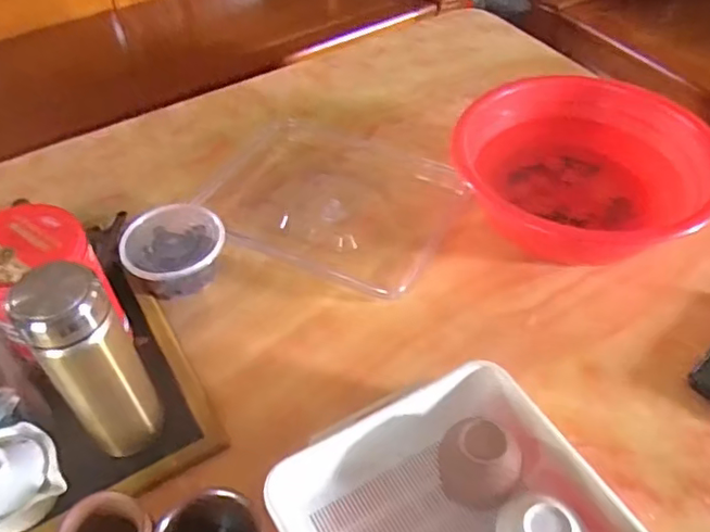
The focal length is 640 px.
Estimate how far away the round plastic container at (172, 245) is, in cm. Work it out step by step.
Opposite edges: (119, 244), (224, 244)
Actual span ≈ 11.8 cm
Span in pixels = 224 - 119 = 105 px
Distance from the camera = focal length * actual span / span in pixels = 640 * 11.8 / 105 = 71.9 cm
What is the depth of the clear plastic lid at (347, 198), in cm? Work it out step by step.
Opposite edges: (227, 166), (438, 246)
Actual span ≈ 28.6 cm
Span in pixels = sqrt((438 - 227)^2 + (246 - 166)^2) = 226 px
Distance from the camera = focal length * actual span / span in pixels = 640 * 28.6 / 226 = 81.0 cm
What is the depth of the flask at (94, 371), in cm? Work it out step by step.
Opposite edges: (31, 270), (148, 445)
Actual span ≈ 17.5 cm
Span in pixels = sqrt((148 - 31)^2 + (445 - 270)^2) = 211 px
Distance from the camera = focal length * actual span / span in pixels = 640 * 17.5 / 211 = 53.1 cm
